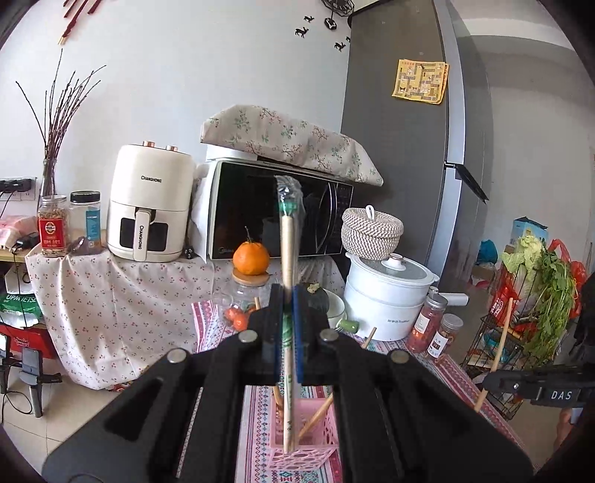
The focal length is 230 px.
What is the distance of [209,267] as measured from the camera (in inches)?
22.99

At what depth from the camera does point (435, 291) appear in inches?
21.01

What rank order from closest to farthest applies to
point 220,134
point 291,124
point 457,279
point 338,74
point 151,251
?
point 220,134 < point 151,251 < point 291,124 < point 457,279 < point 338,74

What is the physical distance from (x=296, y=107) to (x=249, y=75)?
25.0cm

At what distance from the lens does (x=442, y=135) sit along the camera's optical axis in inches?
23.20

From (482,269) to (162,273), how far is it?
2906mm

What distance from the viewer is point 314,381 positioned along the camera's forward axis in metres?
0.063

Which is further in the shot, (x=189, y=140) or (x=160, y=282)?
(x=189, y=140)

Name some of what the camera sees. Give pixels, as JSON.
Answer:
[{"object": "pink basket", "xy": [301, 457]}]

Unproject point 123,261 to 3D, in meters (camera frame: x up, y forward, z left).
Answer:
(-0.070, 0.467, 0.414)

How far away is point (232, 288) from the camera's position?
470 mm

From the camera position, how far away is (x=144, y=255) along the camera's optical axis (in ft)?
1.441

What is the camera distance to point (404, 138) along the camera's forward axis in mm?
718

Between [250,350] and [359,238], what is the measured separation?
0.503 m

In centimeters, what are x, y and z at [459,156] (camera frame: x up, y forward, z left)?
(24.8, 54.8, -55.2)

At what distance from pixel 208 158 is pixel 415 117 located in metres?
0.734

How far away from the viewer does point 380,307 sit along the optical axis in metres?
0.462

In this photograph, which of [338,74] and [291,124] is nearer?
[291,124]
